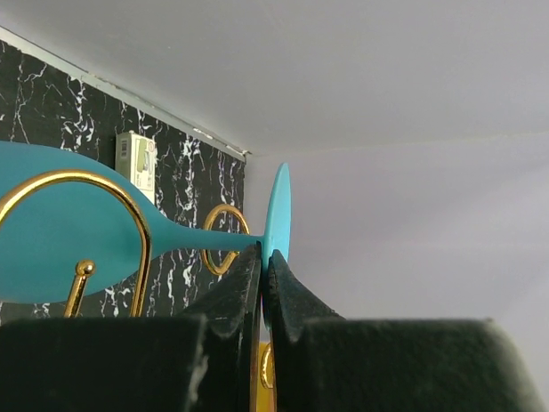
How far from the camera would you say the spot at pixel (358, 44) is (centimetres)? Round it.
Depth: 48 cm.

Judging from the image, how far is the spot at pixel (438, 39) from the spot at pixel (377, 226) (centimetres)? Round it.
The distance is about 46 cm.

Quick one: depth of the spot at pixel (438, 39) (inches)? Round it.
It's roughly 18 in from the lens.

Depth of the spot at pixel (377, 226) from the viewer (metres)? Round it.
It's 0.84 m away.

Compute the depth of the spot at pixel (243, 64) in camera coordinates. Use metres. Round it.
That's 0.52 m.

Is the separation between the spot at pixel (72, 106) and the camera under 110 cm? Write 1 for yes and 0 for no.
1

